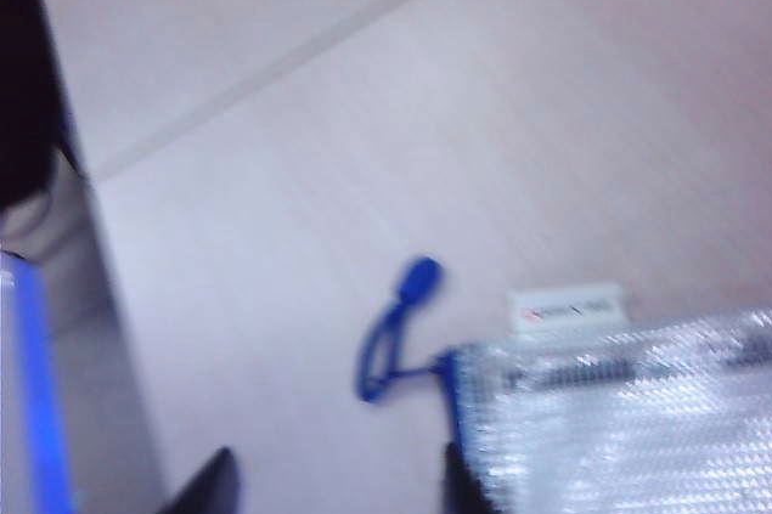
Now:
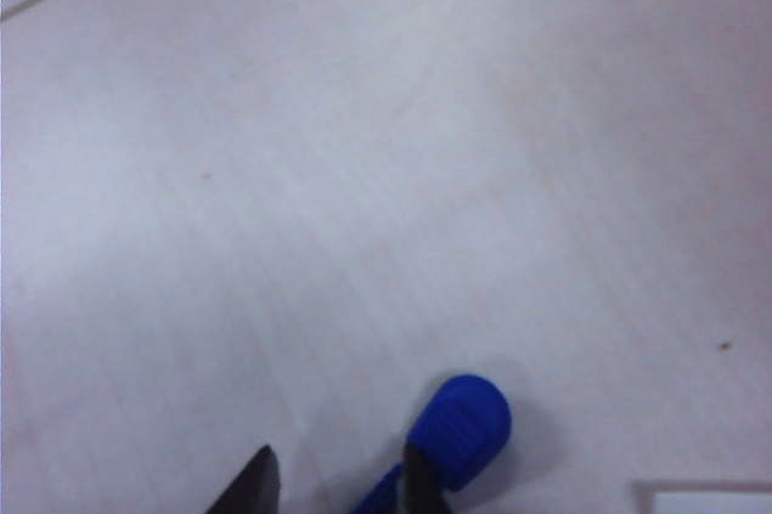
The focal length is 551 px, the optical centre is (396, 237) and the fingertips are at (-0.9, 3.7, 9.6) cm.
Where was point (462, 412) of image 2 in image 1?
[415, 272]
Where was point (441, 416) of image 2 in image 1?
[408, 276]
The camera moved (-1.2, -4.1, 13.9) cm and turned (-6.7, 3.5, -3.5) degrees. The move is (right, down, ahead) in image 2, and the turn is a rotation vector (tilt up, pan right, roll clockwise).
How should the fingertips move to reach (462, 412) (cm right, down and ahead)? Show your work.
Same point in image 1: (415, 272)
Lens distortion: small
With the camera's turn undone = (415, 272) rotated by (6.7, -3.5, 3.5) degrees = (381, 208)
Disparity in y = 208 − 412 = -204 px
Pixels from centre = 208 − 237 = -29 px
Depth = (focal length × move down − pixels from centre × move ahead) ÷ disparity = (551 × (-4.1) − (-29) × 13.9) ÷ (-204) = (-2259.1 − (-403.1)) ÷ (-204) = -1856 ÷ (-204) = 9.1 cm
Right of the camera = (x − centre x) × depth ÷ focal length = (462 − 396) × 9.1 ÷ 551 = 1.1 cm
Down from the camera = (y − centre y) × depth ÷ focal length = (412 − 237) × 9.1 ÷ 551 = 2.9 cm
From the fingertips = (right, down, depth) − fingertips = (1.1, 2.9, 9.1) − (-0.9, 3.7, 9.6) = (2.0, -0.8, -0.5) cm
Would closing now pinch that exact spot? yes
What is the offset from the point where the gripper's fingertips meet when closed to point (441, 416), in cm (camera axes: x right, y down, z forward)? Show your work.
Same point in image 1: (408, 276)
Lens distortion: small
With the camera's turn undone = (408, 276) rotated by (6.7, -3.5, 3.5) degrees = (374, 211)
Disparity in y = 211 − 416 = -205 px
Pixels from centre = 211 − 237 = -26 px
Depth = (focal length × move down − pixels from centre × move ahead) ÷ disparity = (551 × (-4.1) − (-26) × 13.9) ÷ (-205) = (-2259.1 − (-361.4)) ÷ (-205) = -1897.7 ÷ (-205) = 9.3 cm
Right of the camera = (x − centre x) × depth ÷ focal length = (441 − 396) × 9.3 ÷ 551 = 0.8 cm
Down from the camera = (y − centre y) × depth ÷ focal length = (416 − 237) × 9.3 ÷ 551 = 3.0 cm
From the fingertips = (right, down, depth) − fingertips = (0.8, 3.0, 9.3) − (-0.9, 3.7, 9.6) = (1.7, -0.7, -0.3) cm
Would closing now pinch that exact spot? yes
